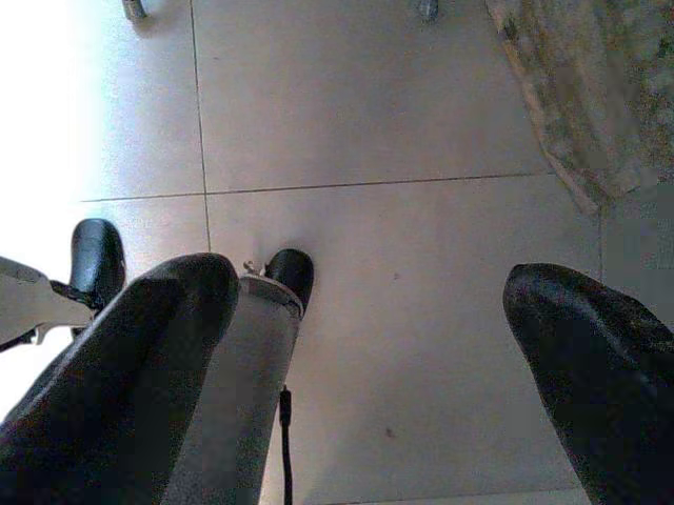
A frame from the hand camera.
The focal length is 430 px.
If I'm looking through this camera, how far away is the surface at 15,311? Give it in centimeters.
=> 38.5 cm
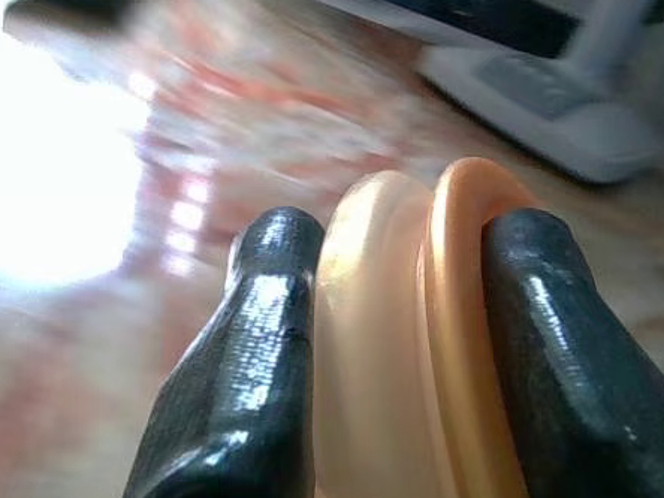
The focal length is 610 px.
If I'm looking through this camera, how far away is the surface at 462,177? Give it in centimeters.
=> 9.5 cm
